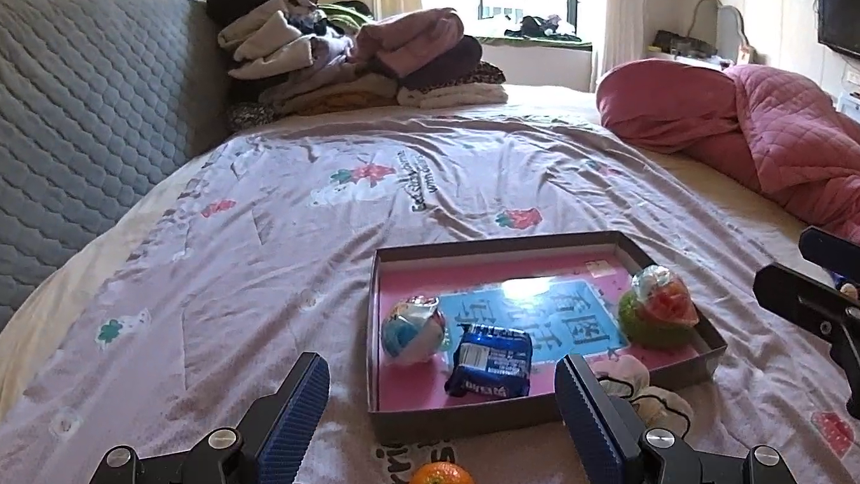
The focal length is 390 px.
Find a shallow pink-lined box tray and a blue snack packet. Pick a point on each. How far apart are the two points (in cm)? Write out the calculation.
Shallow pink-lined box tray: at (389, 425), depth ≈ 24.7 cm
Blue snack packet: at (491, 361), depth ≈ 28.7 cm
Gap across the image ≈ 8.0 cm
Depth gap = 28.7 − 24.7 = 4.0 cm
Total distance = √(gap across the image² + depth gap²) = √(8.0² + 4.0²) = 8.9 cm
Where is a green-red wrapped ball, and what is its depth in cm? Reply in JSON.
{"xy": [659, 307], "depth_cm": 29.9}
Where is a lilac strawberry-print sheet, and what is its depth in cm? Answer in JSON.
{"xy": [262, 266], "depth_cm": 44.2}
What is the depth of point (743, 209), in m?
0.59
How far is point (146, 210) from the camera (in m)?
0.60
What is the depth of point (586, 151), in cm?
78.9
